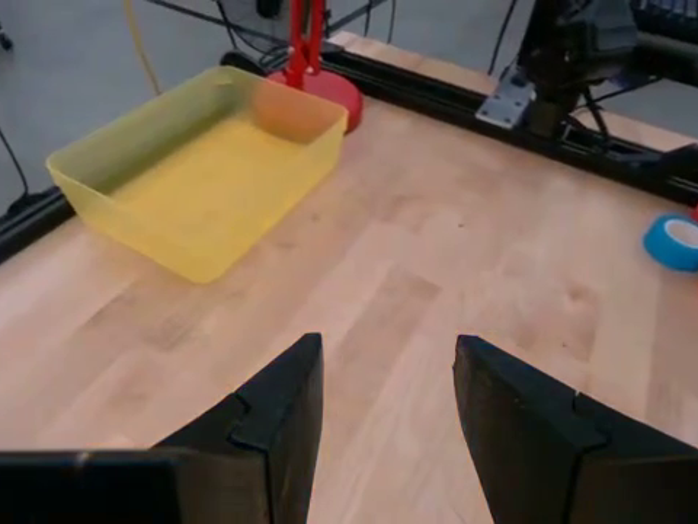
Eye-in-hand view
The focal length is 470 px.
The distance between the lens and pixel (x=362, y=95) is 68.1 centimetres.
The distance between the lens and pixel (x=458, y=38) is 290.6 centimetres.
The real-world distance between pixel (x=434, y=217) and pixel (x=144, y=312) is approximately 30.1 centimetres.
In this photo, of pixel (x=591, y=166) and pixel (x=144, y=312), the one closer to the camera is pixel (x=144, y=312).
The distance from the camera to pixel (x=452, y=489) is 31.5 centimetres.
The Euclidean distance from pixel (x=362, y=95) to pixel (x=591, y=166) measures 32.0 centimetres.
